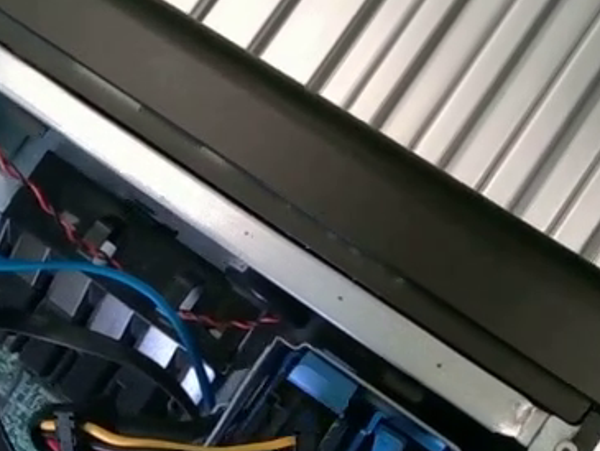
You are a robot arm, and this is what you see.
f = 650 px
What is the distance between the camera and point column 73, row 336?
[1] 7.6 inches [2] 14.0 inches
1
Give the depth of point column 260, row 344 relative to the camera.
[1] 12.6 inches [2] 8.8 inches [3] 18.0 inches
2
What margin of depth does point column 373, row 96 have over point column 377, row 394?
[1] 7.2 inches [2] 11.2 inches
1
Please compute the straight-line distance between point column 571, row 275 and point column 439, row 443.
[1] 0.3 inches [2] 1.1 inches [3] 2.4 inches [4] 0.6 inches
3
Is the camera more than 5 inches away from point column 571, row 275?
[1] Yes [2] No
1
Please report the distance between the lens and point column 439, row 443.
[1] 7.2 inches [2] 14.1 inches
1
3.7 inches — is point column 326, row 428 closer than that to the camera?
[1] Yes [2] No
2
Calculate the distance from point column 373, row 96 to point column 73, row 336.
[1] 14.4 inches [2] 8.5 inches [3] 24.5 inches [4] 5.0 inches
2
